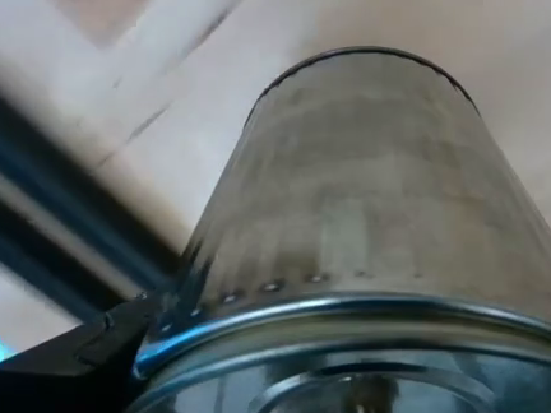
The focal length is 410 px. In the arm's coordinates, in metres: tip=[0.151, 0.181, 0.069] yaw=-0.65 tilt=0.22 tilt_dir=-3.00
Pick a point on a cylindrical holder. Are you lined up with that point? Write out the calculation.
Cylindrical holder: pixel (394, 305)
Going straight down, the gripper lands at: (374, 184)
Gap right in the picture ≈ 0.007 m
Gap up in the picture ≈ 0.035 m (as if seen from straight overhead; perspective puts the point's pixel below the landing spot)
Picture right, in the arm's axes = (cos(yaw), sin(yaw)) = (cos(-0.65), sin(-0.65)) = (0.796, -0.605)
Picture up, in the arm's axes = (-sin(yaw), cos(yaw)) = (0.605, 0.796)
Move = gap right × picture right + gap up × picture up = 0.007 × (0.796, -0.605) + 0.035 × (0.605, 0.796) = (0.027, 0.024) m
Target = tip + move = (0.151, 0.181) + (0.027, 0.024) = (0.178, 0.205) m
Length of the move = √(0.027² + 0.024²) = 0.036 m
Lined up (within 0.02 m)? 0.036 ≥ 0.02, so no
